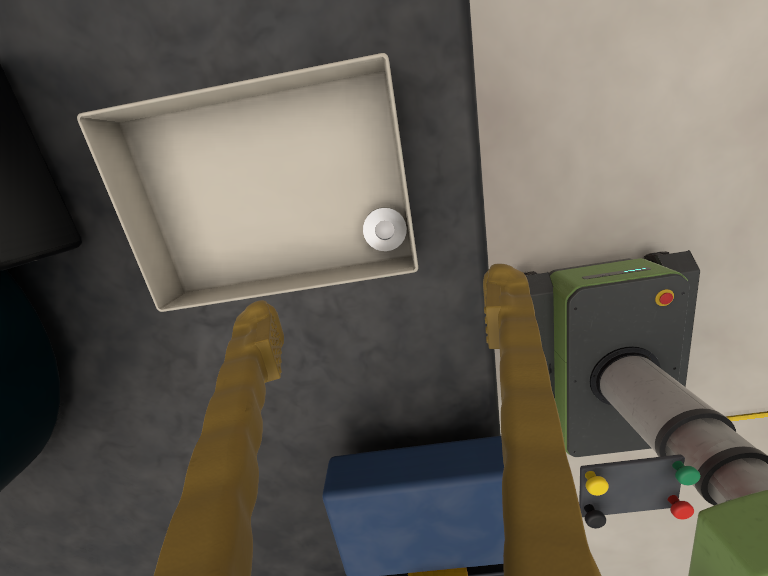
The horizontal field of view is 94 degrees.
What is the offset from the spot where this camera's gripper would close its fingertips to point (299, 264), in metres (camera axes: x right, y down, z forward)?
(-0.089, -0.034, 0.212)

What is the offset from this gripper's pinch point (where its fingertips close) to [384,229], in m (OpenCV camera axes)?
(0.002, -0.068, 0.192)

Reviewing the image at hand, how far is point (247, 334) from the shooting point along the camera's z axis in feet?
0.487

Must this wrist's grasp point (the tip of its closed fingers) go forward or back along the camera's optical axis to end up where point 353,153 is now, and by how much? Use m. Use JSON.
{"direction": "forward", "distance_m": 0.173}

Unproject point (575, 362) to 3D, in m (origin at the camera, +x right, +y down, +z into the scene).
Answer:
(0.553, 0.215, 1.034)

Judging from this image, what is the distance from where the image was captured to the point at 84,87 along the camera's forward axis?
33.1cm

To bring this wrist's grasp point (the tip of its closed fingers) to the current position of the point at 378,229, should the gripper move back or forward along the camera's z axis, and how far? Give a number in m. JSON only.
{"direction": "forward", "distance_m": 0.192}

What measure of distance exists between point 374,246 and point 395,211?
4.1cm

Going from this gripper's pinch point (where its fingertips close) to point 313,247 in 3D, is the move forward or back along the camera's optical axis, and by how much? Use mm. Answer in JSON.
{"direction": "forward", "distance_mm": 205}

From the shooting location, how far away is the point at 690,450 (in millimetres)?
742

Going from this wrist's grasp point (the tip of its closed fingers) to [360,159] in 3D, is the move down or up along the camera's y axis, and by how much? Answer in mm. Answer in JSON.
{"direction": "up", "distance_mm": 133}

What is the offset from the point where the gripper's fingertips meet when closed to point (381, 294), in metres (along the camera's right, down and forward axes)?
(-0.001, -0.001, 0.225)

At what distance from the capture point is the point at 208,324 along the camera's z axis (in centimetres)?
41.3

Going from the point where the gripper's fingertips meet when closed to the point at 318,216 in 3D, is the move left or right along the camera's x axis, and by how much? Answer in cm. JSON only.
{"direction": "left", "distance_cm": 6.6}

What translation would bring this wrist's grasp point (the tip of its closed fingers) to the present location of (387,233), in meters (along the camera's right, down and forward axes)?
(0.005, -0.064, 0.193)

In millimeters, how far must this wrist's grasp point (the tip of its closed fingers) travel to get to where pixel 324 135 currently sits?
234

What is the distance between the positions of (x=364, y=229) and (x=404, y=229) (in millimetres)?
40

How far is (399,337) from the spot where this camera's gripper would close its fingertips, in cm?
24.9

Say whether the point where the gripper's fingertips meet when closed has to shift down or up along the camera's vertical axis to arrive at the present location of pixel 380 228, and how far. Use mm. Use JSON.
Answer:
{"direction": "up", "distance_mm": 69}

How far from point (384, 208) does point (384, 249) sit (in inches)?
1.63
